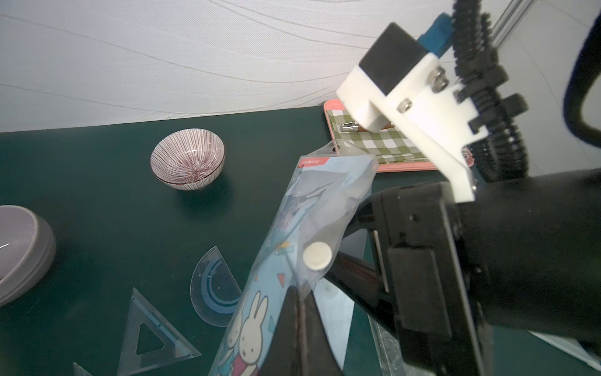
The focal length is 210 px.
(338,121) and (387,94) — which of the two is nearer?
(387,94)

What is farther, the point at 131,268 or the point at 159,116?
the point at 159,116

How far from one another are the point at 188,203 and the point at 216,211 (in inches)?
1.99

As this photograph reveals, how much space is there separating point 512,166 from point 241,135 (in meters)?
0.429

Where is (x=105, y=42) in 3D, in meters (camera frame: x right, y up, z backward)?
(-0.303, 0.206, -0.332)

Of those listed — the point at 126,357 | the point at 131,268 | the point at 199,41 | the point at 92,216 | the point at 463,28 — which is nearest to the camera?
the point at 463,28

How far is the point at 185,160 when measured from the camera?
378 millimetres

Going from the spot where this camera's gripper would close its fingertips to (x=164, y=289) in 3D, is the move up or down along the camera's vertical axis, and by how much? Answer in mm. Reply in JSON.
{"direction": "down", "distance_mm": 85}

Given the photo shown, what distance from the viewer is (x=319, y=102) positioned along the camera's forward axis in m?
0.548

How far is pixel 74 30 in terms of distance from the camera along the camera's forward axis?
30.9cm

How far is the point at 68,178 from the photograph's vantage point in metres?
0.360

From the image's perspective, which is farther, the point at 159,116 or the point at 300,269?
the point at 159,116

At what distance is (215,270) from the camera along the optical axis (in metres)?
0.300

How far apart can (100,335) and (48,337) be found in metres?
0.055

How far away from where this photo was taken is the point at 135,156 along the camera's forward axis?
0.400 metres

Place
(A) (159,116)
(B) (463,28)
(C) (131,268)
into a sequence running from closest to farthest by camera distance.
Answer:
(B) (463,28) → (C) (131,268) → (A) (159,116)

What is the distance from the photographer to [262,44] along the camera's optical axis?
0.411 m

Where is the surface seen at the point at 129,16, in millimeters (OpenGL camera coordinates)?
(-256, 236, -320)

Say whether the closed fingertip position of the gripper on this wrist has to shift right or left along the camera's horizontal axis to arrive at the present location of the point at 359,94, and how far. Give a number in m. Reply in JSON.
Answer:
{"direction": "right", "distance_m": 0.029}

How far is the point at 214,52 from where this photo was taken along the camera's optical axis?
39.7 cm

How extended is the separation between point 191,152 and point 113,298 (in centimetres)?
22.7

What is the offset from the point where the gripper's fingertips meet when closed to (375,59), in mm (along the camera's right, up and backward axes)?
(36, 103, -2)

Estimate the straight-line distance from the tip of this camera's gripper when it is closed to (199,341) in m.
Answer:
0.236

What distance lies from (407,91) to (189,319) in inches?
12.64

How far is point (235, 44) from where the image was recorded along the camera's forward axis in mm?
397

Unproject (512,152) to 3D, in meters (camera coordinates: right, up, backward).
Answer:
(0.091, 0.012, -0.089)
